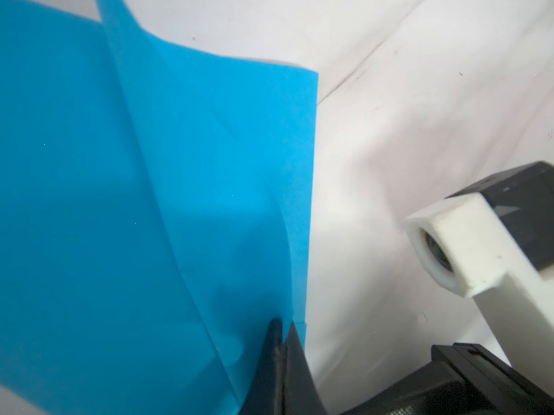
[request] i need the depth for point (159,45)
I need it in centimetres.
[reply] 7.6 cm
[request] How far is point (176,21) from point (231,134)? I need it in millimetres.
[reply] 38 mm
